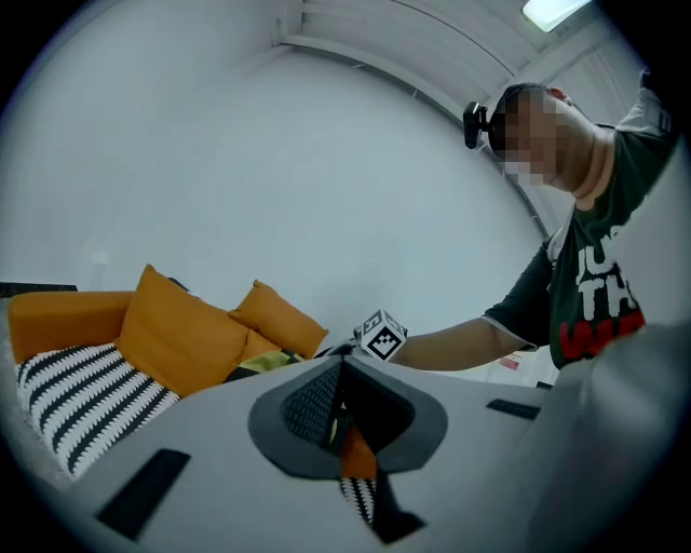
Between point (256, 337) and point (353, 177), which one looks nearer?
point (256, 337)

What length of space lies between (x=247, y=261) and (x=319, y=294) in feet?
1.20

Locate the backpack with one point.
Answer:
[259, 365]

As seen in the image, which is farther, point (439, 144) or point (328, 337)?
point (439, 144)

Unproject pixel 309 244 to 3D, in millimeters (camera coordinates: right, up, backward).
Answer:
(-158, 158, -741)

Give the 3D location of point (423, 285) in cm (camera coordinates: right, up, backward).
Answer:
(44.6, -4.1, -84.6)

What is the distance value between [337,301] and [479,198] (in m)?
1.29

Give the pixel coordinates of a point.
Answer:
[341, 365]

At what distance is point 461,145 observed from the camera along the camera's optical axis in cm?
92.1

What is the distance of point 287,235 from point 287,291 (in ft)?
0.84

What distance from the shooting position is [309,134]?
73.6 cm

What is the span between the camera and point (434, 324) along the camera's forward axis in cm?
86.1

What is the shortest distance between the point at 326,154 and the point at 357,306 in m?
0.82

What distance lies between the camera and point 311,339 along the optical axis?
0.58 meters

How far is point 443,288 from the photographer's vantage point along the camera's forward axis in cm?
87.1

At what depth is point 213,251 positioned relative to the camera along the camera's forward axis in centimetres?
65.3

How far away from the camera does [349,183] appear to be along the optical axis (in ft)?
2.55

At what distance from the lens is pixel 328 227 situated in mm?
758

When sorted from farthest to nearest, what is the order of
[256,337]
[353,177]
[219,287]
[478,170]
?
[478,170], [353,177], [219,287], [256,337]
